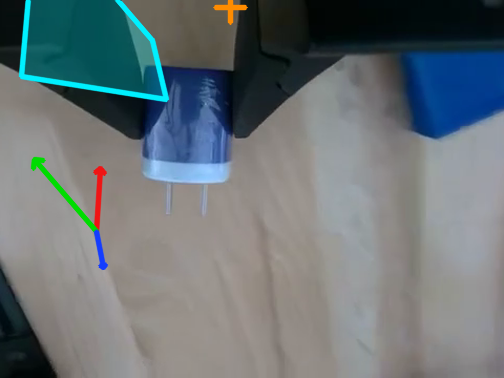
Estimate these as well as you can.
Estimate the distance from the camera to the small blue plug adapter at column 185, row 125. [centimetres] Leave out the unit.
9.3
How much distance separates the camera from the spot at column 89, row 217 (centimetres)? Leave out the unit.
13.4
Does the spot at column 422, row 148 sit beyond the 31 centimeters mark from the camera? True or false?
False.
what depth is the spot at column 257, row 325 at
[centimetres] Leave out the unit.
16.4
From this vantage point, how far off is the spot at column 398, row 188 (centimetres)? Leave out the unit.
14.8
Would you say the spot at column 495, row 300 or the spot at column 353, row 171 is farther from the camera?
spot at column 495, row 300
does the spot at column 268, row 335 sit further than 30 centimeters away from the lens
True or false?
False.
